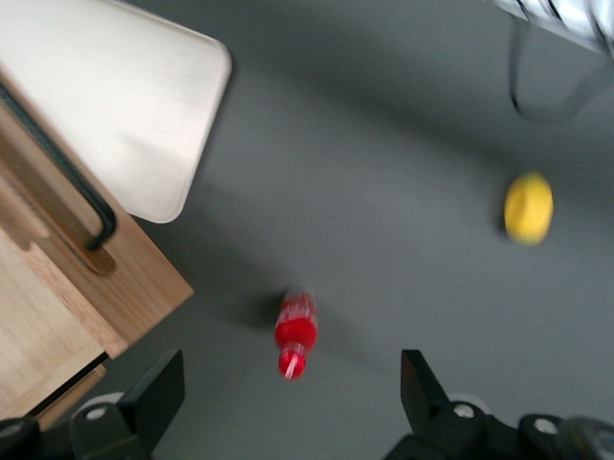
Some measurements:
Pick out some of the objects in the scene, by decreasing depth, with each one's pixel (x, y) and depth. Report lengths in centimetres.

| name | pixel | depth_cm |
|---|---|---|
| white tray | [135, 93] | 52.0 |
| yellow lemon | [529, 204] | 48.7 |
| red bottle | [295, 328] | 43.0 |

